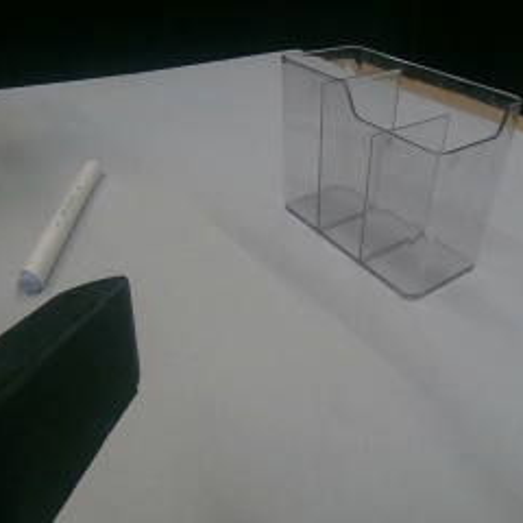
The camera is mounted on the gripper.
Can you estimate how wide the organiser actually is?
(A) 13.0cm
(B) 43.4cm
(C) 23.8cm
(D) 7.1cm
A
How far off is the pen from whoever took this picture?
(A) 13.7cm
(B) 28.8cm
B
